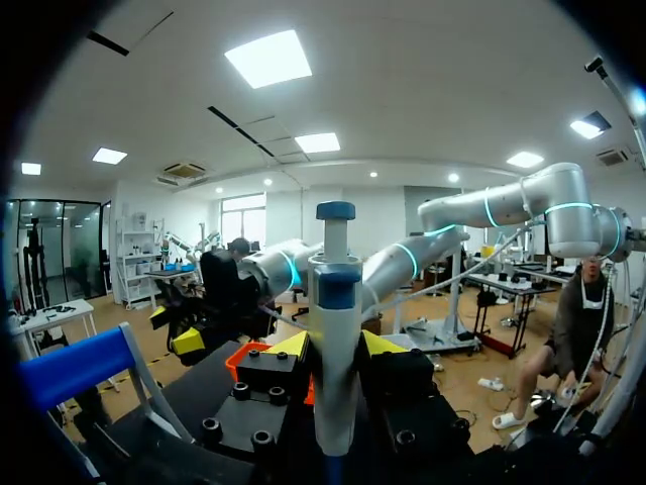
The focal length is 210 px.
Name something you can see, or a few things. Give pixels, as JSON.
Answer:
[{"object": "pipette", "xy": [333, 324]}]

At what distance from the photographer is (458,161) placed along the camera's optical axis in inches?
129.26

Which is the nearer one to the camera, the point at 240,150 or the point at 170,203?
the point at 240,150

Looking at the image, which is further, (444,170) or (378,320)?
(444,170)

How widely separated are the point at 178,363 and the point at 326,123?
3.235 metres

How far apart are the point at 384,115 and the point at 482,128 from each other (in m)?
1.398

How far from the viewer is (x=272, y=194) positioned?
5.524 m

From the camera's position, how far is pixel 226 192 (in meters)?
5.155

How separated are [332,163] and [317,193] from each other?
170.9cm

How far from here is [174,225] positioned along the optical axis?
4.270 meters

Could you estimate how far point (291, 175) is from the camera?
426.9cm

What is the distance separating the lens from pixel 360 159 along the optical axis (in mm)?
3597

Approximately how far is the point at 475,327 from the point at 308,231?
4309 mm

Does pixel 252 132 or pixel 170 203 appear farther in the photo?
pixel 170 203

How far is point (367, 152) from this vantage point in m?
3.362

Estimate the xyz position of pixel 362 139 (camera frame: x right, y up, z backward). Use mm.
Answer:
(449, 1690, -2874)

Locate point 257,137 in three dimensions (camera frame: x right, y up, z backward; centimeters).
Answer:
(-106.7, 163.5, -260.2)

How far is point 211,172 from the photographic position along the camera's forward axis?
12.176 ft
